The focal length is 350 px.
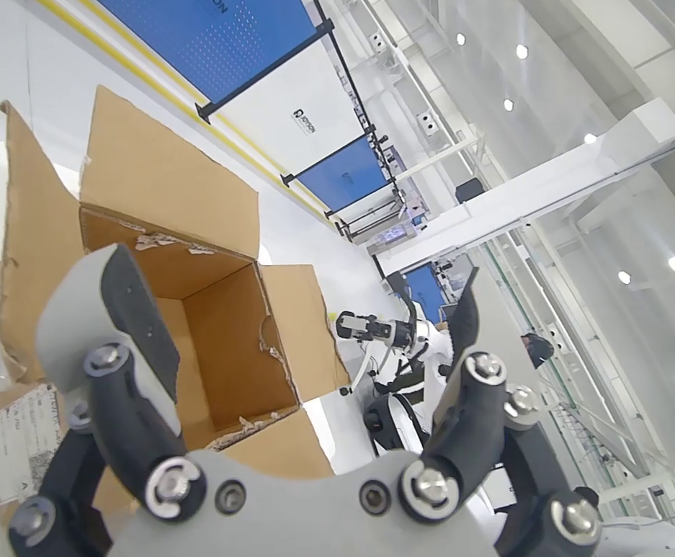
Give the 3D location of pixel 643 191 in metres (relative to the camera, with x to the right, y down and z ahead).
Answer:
(5.211, -1.475, 5.951)

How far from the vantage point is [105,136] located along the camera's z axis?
298mm

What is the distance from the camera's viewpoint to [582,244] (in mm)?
7196

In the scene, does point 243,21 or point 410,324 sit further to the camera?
point 243,21

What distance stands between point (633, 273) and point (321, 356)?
822.3 centimetres

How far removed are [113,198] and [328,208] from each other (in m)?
4.500

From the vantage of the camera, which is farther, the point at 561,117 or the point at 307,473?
the point at 561,117

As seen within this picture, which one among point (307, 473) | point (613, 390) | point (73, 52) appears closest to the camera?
point (307, 473)

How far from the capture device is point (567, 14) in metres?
5.446

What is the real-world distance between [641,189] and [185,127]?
24.005 ft

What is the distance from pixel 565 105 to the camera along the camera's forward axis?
613.1 cm

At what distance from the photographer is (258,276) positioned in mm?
560

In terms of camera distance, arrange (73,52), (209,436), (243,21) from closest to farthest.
(209,436) < (73,52) < (243,21)

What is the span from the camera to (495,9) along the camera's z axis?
6.353m

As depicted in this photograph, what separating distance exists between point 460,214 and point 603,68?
319.7 centimetres

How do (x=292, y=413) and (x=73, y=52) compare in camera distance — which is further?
(x=73, y=52)

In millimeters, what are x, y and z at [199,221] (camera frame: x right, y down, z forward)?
(-176, -73, 423)

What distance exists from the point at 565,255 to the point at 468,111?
11.611ft

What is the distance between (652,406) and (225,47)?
29.326 feet

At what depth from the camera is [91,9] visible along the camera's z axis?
62.53 inches

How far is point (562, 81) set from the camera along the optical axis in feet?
19.664

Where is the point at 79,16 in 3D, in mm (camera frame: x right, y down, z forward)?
(-1329, -1354, 1499)

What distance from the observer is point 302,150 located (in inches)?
130.52
